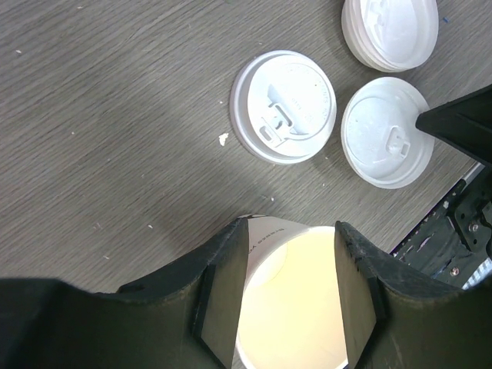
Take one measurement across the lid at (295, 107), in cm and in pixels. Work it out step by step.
Physical size ~ 8.5 cm
Edge pixels: (231, 107), (335, 107)
Size in pixels = 335 - 231 = 104 px
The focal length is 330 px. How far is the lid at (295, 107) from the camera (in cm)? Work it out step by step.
Depth = focal length * physical size / size in pixels = 330 * 8.5 / 104 = 27.0 cm
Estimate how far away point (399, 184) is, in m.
0.30
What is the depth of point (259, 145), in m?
0.25
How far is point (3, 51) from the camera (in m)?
0.19
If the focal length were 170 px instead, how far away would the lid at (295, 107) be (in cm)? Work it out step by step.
Depth = focal length * physical size / size in pixels = 170 * 8.5 / 104 = 13.9 cm
